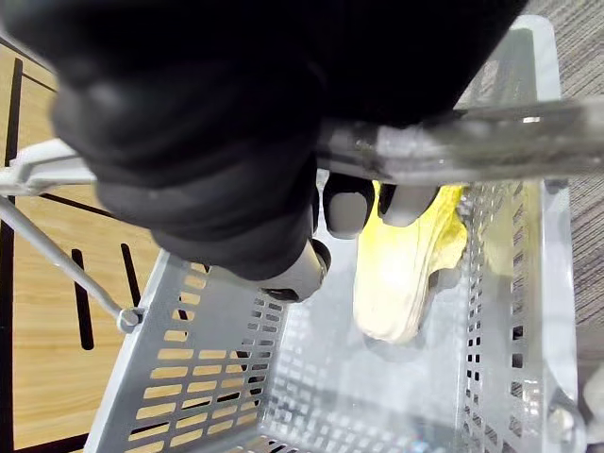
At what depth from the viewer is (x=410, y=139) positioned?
0.201 feet

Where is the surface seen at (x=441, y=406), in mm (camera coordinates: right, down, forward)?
(139, 160, 269)

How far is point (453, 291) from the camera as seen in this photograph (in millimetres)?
277

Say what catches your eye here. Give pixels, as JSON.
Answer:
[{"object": "pale plastic basket", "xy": [178, 377]}]

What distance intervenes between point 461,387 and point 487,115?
0.290 meters

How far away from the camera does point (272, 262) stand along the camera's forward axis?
0.075 meters

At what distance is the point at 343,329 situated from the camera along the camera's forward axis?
1.040 ft

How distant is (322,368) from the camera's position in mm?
317

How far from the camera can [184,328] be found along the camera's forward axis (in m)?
0.225

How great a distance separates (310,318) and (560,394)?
25.1 cm

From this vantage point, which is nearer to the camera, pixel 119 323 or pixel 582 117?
pixel 582 117

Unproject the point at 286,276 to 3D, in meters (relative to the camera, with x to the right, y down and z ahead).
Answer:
(-0.002, 0.012, 0.086)

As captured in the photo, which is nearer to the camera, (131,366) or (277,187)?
(277,187)

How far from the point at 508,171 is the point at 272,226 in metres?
0.051

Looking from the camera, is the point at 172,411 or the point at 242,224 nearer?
the point at 242,224

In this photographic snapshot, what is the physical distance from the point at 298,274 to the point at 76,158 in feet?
0.302

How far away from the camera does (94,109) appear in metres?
0.042

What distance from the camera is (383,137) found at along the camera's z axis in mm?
63
